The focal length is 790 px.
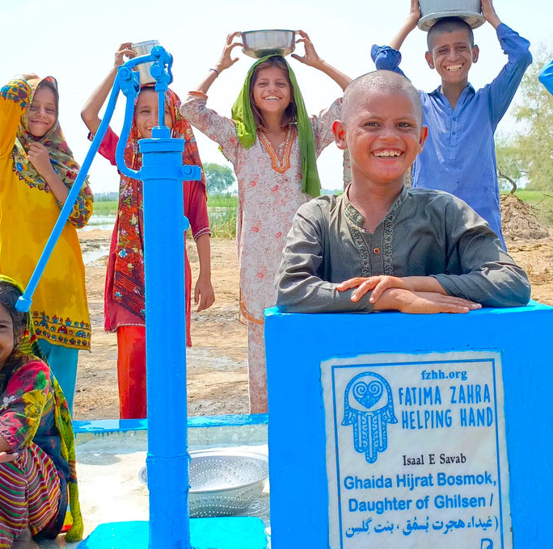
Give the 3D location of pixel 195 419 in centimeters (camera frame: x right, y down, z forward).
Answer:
(-40, 71, 389)

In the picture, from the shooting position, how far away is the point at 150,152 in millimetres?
2206

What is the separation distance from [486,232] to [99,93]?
2.46 metres

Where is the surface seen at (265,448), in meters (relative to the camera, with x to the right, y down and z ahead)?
(-0.05, 0.76, 3.45)

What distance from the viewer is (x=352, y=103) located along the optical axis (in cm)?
225

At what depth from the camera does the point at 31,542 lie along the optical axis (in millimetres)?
2413

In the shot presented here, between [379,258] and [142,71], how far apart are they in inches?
82.1

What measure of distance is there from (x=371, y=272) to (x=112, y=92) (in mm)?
952

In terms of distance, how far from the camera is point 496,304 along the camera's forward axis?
1.98 meters

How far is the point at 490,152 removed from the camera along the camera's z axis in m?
3.66

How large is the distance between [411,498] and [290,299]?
57 cm

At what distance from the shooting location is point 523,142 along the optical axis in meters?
22.0

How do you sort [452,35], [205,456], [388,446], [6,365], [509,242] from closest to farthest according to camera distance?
[388,446], [6,365], [205,456], [452,35], [509,242]

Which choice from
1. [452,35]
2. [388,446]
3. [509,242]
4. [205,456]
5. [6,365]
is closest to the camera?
[388,446]

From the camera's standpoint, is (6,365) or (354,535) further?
(6,365)

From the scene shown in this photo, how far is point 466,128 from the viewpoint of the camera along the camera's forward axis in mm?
3627

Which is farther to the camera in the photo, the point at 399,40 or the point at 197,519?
the point at 399,40

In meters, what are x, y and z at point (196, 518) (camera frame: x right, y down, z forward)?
(-0.26, 0.79, 2.55)

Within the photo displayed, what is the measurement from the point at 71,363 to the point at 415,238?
2.12 meters

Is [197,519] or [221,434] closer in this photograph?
[197,519]

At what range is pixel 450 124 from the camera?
3666 millimetres

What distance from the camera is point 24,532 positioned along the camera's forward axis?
2377 millimetres

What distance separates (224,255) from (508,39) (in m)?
14.6
